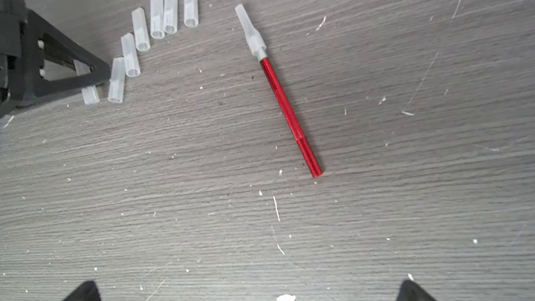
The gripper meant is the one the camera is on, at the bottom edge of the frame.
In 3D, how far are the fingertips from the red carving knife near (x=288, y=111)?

about 0.147 meters

